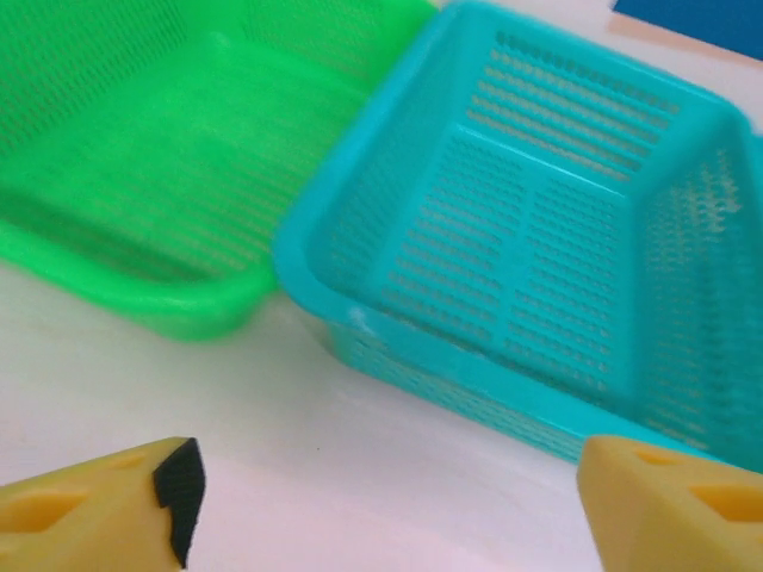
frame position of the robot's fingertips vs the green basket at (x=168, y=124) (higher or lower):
Lower
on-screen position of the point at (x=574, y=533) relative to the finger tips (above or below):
Below
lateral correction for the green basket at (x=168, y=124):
Left
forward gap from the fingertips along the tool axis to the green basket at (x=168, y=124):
321 mm
